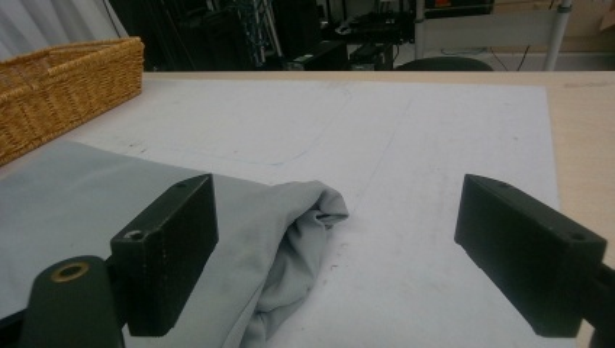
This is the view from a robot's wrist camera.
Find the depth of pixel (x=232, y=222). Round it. 0.22 m
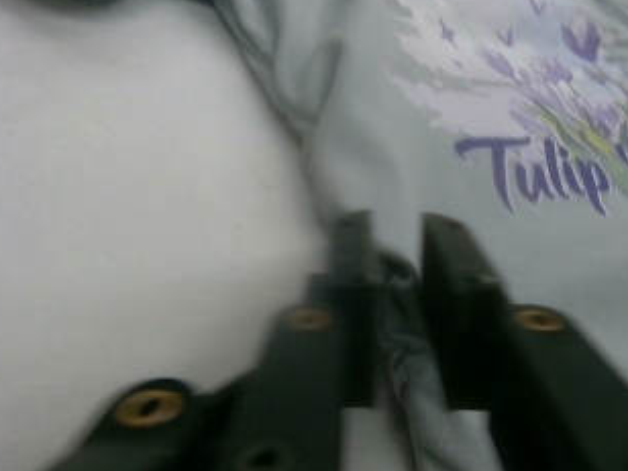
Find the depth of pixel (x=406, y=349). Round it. 0.09 m
